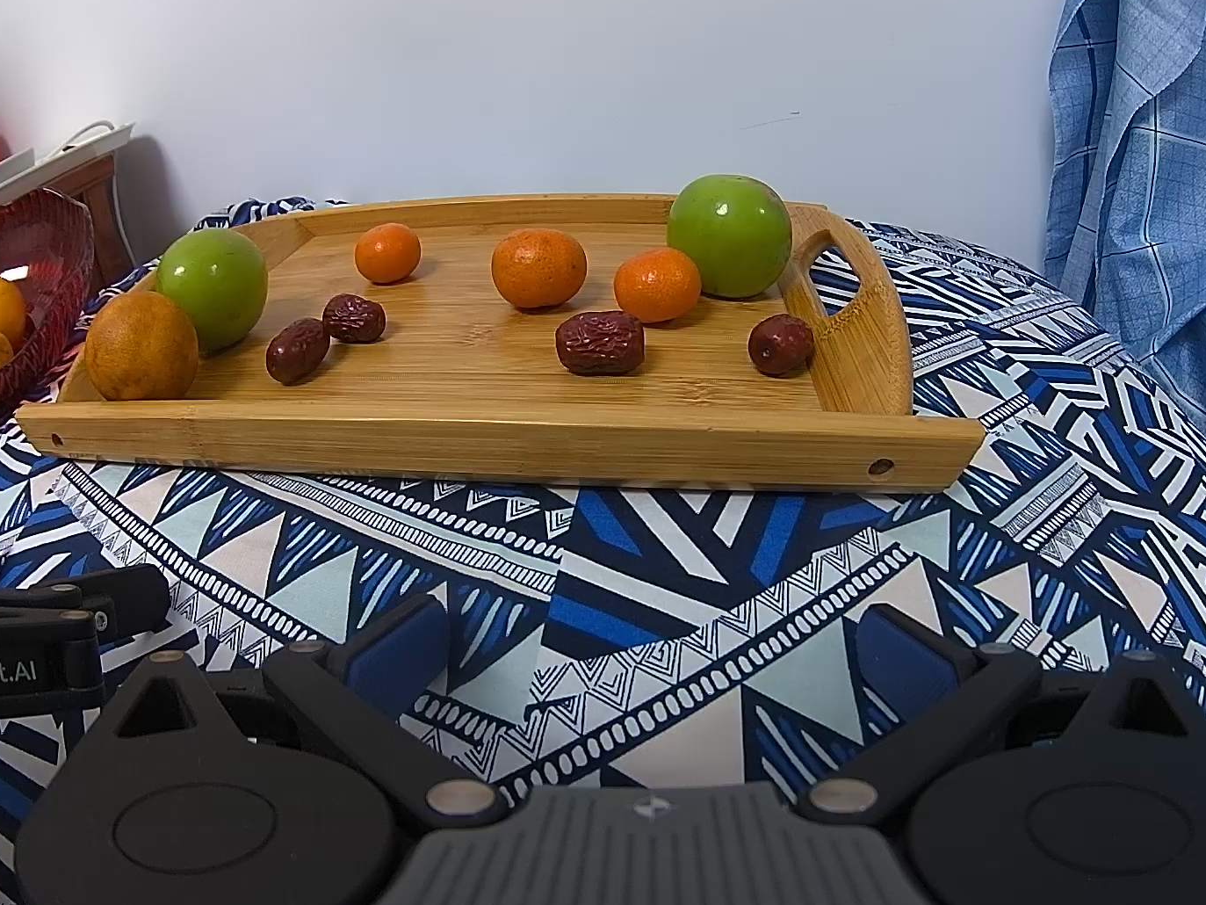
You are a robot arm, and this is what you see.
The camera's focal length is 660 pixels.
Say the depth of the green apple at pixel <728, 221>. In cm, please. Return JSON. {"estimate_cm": 26.6}
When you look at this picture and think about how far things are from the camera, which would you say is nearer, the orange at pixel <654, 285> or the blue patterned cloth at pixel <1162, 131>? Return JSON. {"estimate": "orange"}
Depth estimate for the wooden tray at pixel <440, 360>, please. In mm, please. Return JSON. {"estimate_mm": 242}
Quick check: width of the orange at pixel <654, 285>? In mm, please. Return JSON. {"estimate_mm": 34}
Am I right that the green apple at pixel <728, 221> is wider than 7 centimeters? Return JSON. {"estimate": false}
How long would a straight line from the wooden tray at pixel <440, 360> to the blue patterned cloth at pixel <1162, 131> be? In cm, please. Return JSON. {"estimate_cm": 52.8}
